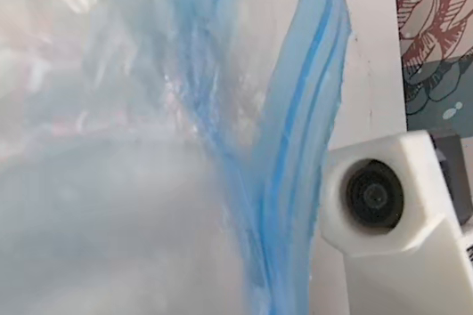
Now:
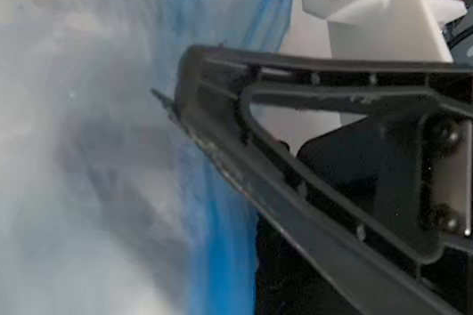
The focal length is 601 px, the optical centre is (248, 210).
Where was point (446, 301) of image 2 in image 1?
moved
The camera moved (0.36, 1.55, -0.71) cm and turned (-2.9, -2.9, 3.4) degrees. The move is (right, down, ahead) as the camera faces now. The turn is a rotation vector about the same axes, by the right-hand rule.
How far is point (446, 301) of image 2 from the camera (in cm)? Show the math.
Same point in image 1: it moved, so can't triangulate
Depth by eye: about 13.2 cm
